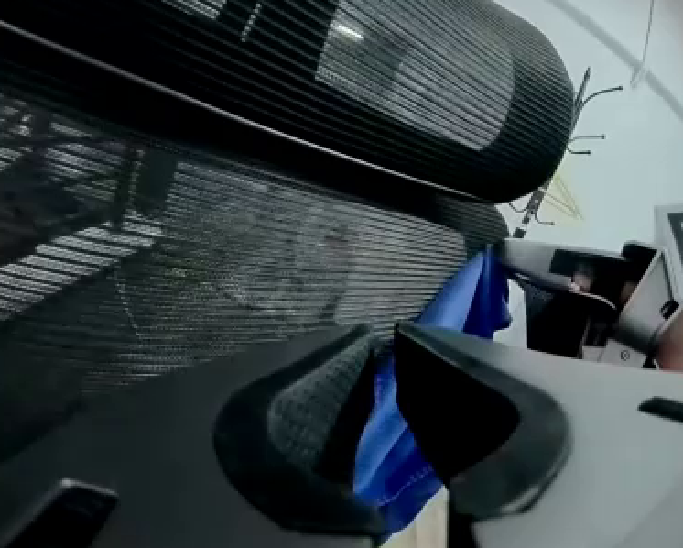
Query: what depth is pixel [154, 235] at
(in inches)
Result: 4.1 in
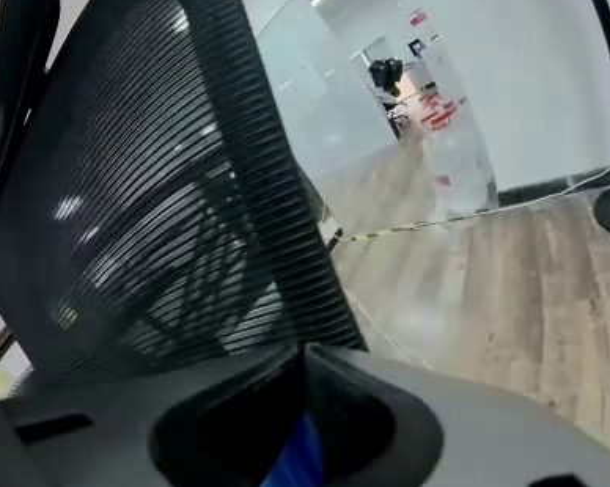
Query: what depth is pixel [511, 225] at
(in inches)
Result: 35.9 in
